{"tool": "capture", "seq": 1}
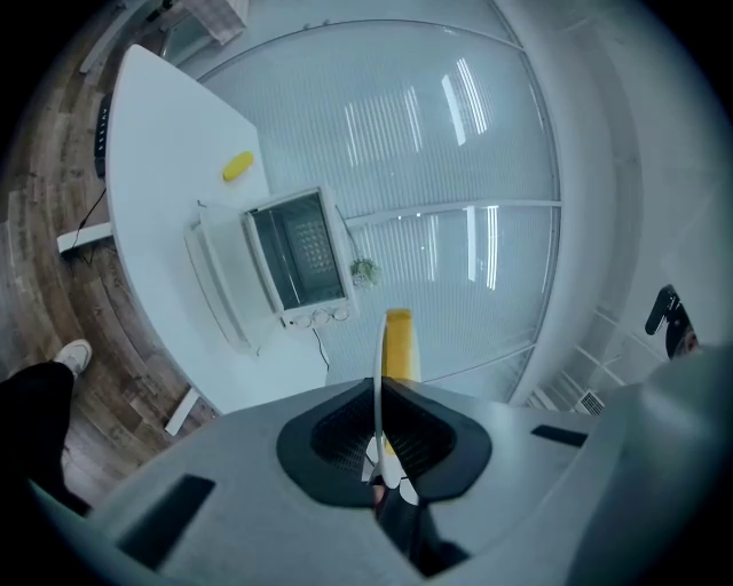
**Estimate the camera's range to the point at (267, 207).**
0.431 metres

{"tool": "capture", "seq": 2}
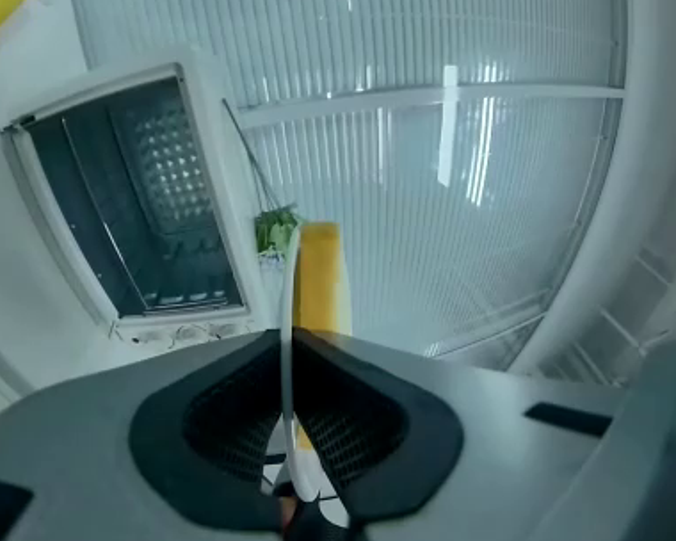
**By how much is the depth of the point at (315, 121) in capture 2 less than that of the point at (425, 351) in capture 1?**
0.534 metres

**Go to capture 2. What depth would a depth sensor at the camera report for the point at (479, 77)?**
0.516 metres

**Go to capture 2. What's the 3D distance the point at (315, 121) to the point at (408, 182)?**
0.284 metres

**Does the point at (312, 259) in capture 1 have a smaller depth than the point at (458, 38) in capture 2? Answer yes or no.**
no

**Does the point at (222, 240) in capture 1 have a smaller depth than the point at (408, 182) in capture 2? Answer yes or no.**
yes

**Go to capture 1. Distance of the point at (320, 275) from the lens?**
0.739 metres

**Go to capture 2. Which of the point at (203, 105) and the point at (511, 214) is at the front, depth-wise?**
the point at (203, 105)

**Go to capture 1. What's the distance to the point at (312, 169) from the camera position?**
0.612 metres

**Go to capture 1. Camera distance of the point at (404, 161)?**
0.627 metres

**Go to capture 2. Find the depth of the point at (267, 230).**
0.417 metres

